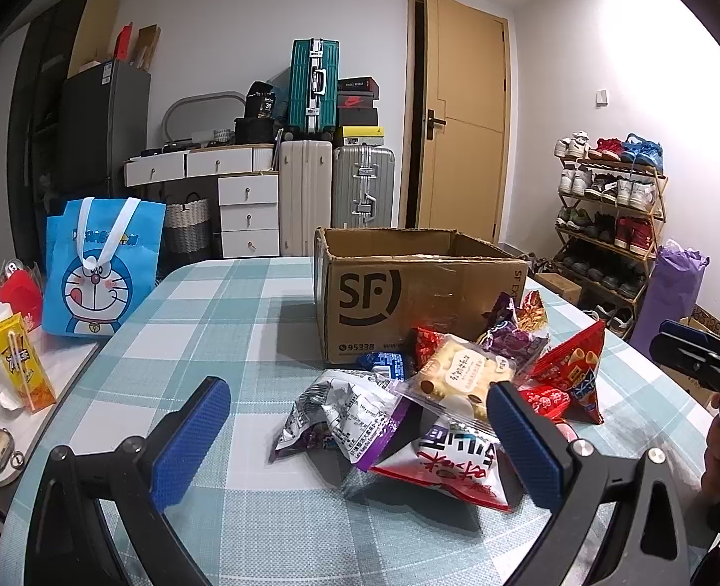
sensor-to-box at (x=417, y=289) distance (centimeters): 29
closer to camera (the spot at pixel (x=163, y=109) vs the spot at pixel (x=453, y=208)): spot at pixel (x=163, y=109)
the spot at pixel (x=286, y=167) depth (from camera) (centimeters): 161
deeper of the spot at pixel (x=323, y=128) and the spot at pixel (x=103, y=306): spot at pixel (x=323, y=128)
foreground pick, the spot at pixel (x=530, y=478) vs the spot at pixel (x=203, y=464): spot at pixel (x=530, y=478)
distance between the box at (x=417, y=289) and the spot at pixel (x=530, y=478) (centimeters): 23
